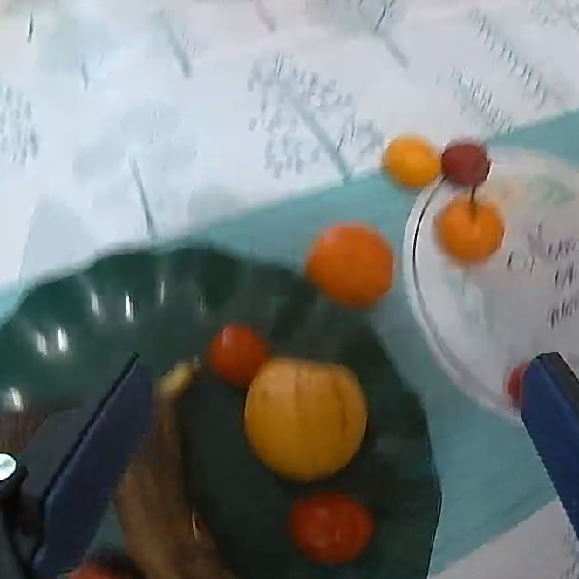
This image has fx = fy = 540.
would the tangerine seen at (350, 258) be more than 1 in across yes
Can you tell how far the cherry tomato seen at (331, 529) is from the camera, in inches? 7.9 in
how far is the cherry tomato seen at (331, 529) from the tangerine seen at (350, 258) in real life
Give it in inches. 5.3 in
